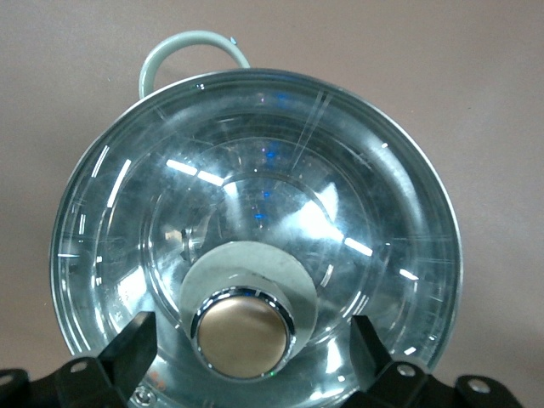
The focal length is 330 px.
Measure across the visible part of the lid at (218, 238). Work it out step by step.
True size ≈ 22.7 cm
Opposite edges: (53, 238), (458, 238)
Apparent size = 458 - 53 = 405 px
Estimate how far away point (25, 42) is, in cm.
30.8
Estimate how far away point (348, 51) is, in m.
0.310
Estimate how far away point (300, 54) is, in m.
0.309
